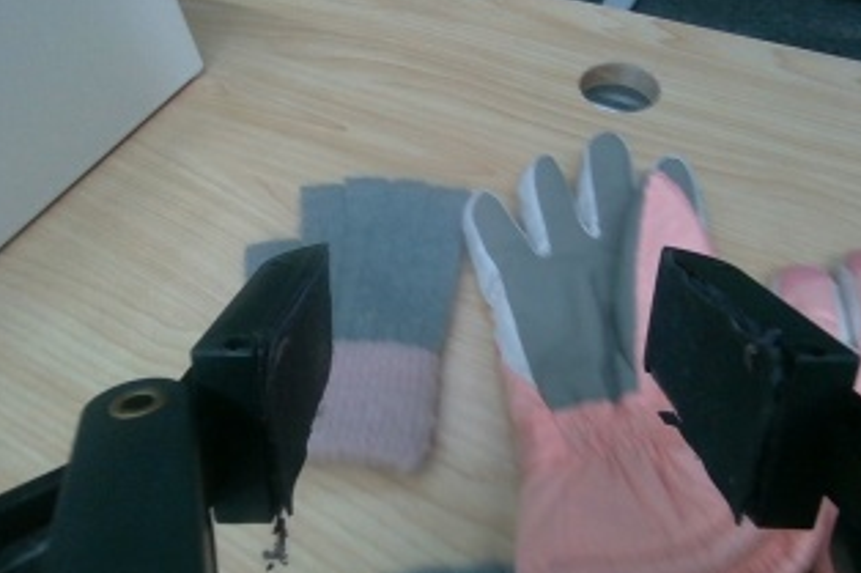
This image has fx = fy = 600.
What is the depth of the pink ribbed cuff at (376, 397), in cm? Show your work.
Physical size ≈ 5.0 cm
Edge pixels: (368, 463), (384, 343)
Size in pixels = √((384 - 368)² + (463 - 343)²) = 121 px
Depth = focal length · physical size / size in pixels = 600 · 5.0 / 121 = 24.8 cm
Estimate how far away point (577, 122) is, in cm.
36.0
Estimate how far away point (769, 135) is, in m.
0.345
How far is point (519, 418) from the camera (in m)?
0.232
